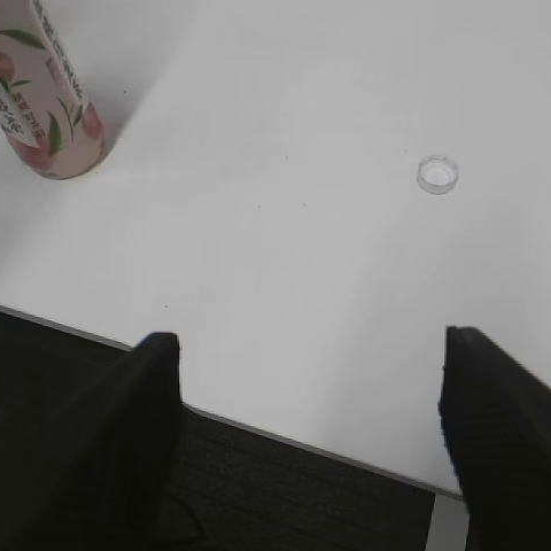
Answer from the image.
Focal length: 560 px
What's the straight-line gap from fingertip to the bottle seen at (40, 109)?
334 mm

